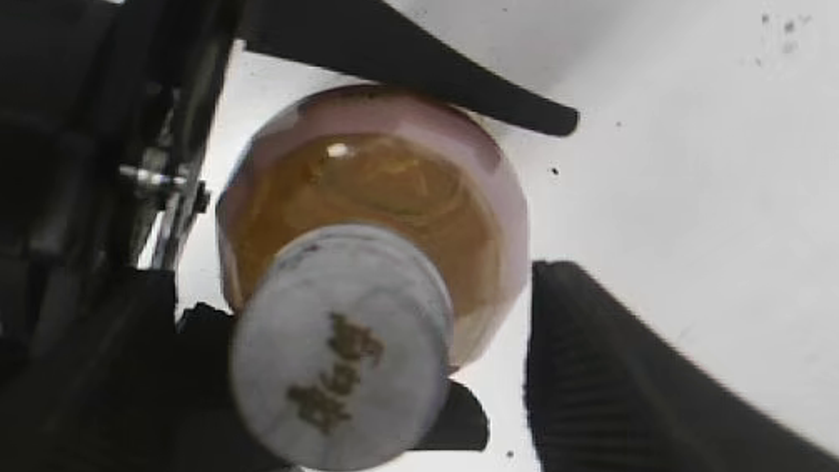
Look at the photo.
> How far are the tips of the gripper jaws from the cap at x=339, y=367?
It's 0.018 meters.
